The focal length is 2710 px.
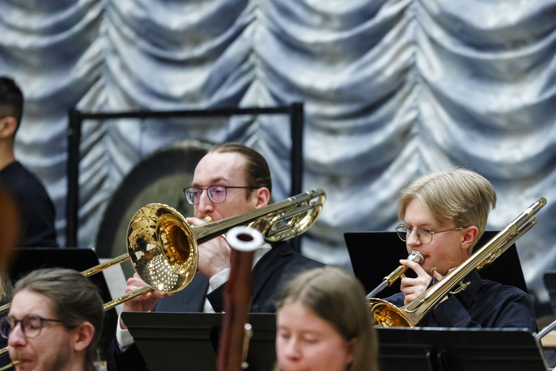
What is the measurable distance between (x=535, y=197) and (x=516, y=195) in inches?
4.1

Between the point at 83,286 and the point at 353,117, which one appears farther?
the point at 353,117

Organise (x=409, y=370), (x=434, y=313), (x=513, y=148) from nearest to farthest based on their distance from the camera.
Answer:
(x=409, y=370) < (x=434, y=313) < (x=513, y=148)

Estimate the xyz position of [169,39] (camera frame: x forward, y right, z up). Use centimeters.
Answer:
(1425, -57, 77)

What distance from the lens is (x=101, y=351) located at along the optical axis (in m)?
10.0

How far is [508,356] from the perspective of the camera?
673cm

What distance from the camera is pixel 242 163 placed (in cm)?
988

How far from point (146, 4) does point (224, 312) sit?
7713 millimetres

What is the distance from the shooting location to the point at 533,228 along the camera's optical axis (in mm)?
12470

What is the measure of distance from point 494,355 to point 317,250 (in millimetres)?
6745

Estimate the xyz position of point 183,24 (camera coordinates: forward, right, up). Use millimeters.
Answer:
(14130, -489, 836)

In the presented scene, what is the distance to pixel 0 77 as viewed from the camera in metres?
13.0

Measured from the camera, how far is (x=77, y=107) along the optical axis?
1471 centimetres

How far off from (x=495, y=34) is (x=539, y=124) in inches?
20.2

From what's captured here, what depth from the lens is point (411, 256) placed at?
8949 mm

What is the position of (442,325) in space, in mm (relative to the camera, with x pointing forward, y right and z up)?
(8630, 525, -445)

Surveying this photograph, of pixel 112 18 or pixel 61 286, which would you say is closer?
pixel 61 286

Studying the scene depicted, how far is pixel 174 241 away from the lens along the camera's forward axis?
30.1ft

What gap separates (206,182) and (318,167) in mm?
3683

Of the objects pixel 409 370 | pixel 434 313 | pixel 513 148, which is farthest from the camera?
pixel 513 148

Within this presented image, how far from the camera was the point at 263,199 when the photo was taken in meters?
9.96

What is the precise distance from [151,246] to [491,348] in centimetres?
260

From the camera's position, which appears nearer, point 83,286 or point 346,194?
point 83,286
